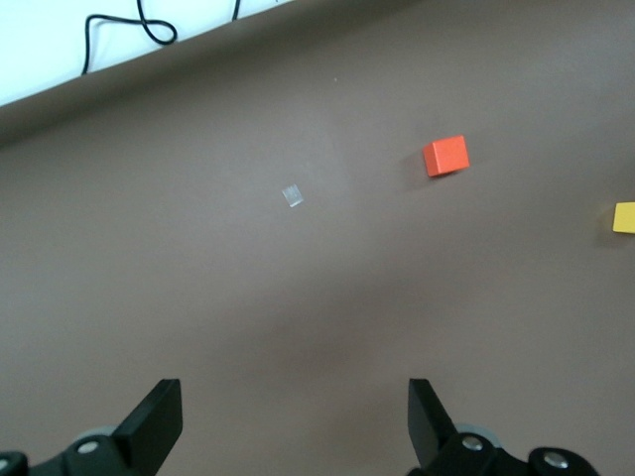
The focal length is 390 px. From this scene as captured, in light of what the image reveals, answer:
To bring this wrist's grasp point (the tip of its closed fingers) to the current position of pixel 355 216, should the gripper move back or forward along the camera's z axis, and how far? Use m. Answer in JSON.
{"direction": "forward", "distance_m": 0.457}

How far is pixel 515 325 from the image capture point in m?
0.648

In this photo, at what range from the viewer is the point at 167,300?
23.94 inches

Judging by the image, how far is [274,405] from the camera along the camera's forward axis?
0.628m

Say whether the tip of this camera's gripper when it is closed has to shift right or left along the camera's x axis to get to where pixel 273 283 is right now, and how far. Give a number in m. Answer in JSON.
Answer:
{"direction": "left", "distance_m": 0.065}

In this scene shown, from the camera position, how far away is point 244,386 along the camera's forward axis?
0.623 m

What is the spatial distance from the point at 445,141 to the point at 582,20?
326mm

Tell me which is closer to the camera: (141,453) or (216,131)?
(141,453)

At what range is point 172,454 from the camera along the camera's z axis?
621 millimetres

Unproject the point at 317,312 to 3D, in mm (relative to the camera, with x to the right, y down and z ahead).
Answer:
(-4, 115, 625)

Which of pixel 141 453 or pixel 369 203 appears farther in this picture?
pixel 369 203

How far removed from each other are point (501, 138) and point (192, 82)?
0.503 m

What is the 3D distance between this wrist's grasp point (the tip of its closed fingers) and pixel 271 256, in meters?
0.458

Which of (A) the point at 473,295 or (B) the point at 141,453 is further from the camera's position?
(A) the point at 473,295

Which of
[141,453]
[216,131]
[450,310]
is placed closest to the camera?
[141,453]

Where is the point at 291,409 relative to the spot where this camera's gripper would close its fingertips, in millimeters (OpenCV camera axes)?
(-38, 212, 466)

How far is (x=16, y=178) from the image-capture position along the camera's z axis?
58.2 cm

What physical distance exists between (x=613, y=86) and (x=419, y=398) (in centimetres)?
74.8

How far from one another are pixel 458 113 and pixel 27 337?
2.538 ft

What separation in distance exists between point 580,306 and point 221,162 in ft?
2.129

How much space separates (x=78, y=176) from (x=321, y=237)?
388 mm

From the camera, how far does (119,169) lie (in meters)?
0.592

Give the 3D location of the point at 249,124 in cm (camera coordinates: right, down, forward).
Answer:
(-11.1, -18.5, 60.2)

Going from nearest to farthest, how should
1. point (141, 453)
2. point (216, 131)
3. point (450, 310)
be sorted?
1. point (141, 453)
2. point (216, 131)
3. point (450, 310)

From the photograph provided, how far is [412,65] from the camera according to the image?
24.16 inches

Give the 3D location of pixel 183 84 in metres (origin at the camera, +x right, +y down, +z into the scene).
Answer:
(-0.213, -0.244, 0.591)

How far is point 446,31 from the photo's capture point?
2.014 ft
